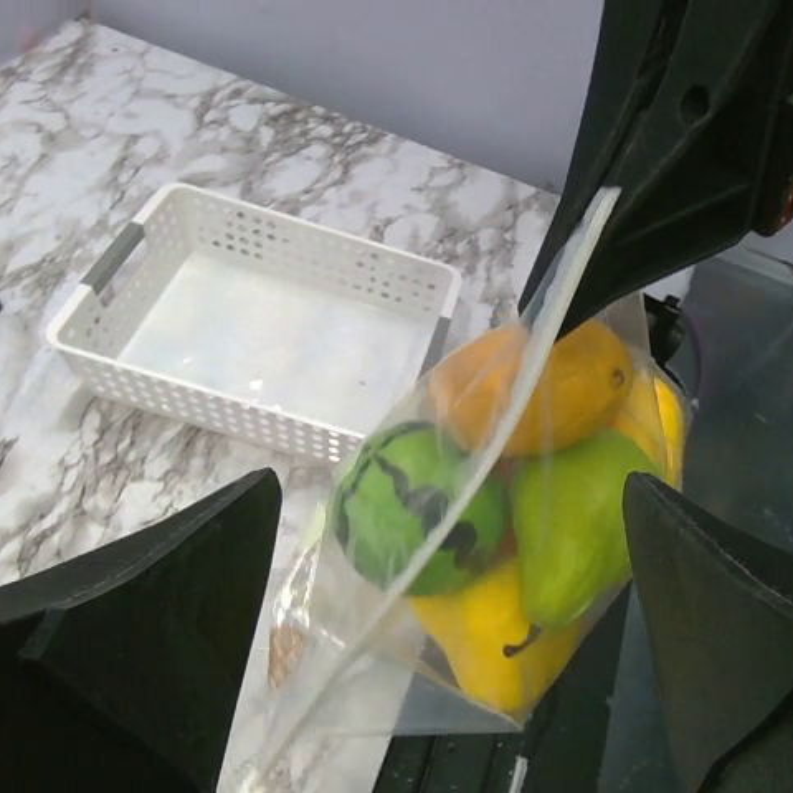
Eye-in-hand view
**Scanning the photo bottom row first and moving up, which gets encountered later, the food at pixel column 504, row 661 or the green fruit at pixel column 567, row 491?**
The green fruit.

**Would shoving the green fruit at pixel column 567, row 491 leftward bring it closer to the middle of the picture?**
Yes.

